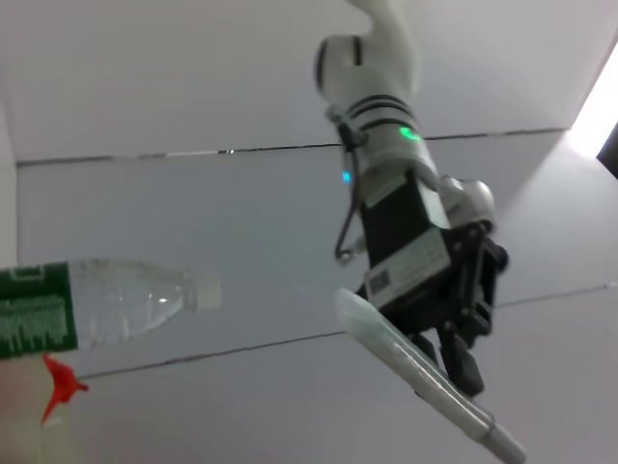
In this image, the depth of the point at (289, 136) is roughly 41 inches.
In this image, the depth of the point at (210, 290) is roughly 16 inches.
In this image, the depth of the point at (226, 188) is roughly 38 inches.
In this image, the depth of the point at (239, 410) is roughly 27 inches.
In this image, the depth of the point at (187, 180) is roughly 38 inches.
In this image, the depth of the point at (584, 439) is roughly 29 inches.
